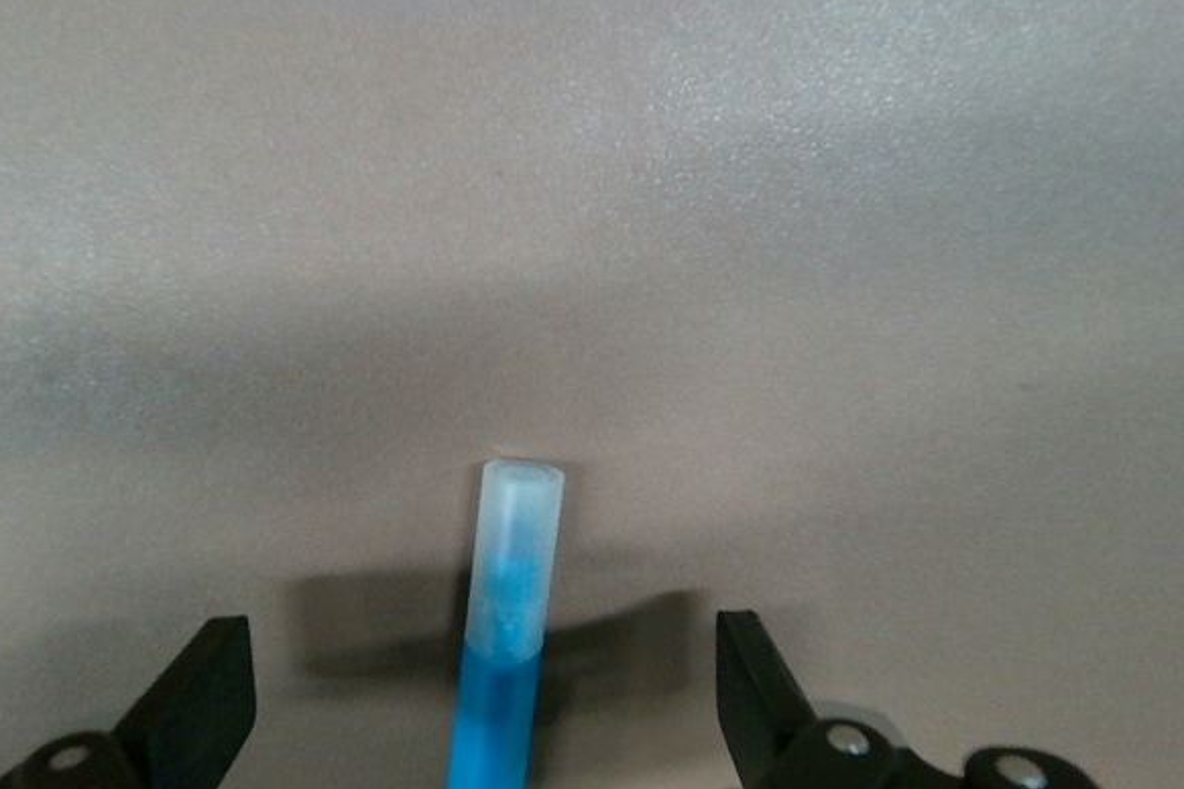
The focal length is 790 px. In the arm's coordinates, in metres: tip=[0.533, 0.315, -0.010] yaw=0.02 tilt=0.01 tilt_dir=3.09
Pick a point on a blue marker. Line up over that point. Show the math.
Blue marker: pixel (509, 633)
Spot straight below the gripper: (485, 627)
Error right in the picture: about 0.006 m
Error up in the picture: about 0.006 m
Picture right, in the arm's axes = (cos(yaw), sin(yaw)) = (cos(0.02), sin(0.02)) = (1.000, 0.020)
Picture up, in the arm's axes = (-sin(yaw), cos(yaw)) = (-0.020, 1.000)
Move = error right * picture right + error up * picture up = 0.006 * (1.000, 0.020) + 0.006 * (-0.020, 1.000) = (0.006, 0.006) m
Target = tip + move = (0.533, 0.315) + (0.006, 0.006) = (0.539, 0.321) m
Distance to move = sqrt(0.006^2 + 0.006^2) = 0.008 m
Lined up before moving (within 0.02 m)? 0.008 < 0.02, so yes
